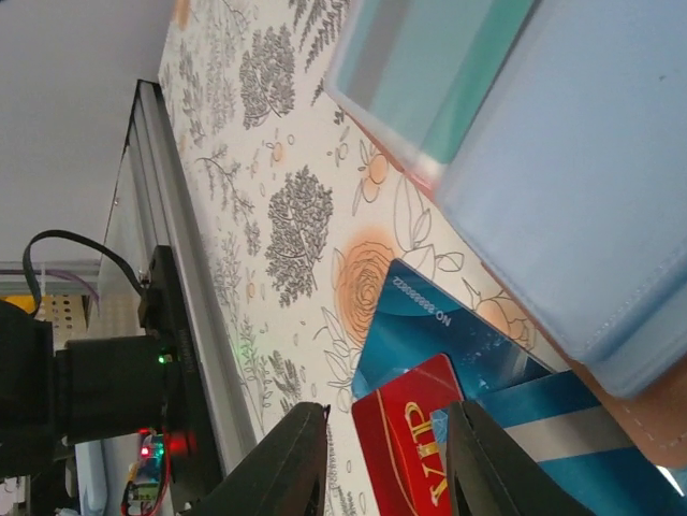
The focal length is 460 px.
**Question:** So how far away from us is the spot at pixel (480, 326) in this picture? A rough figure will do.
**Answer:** 0.12 m

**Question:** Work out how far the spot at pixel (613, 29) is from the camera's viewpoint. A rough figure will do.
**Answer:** 0.08 m

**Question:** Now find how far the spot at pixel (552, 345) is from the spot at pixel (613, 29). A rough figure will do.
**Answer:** 0.06 m

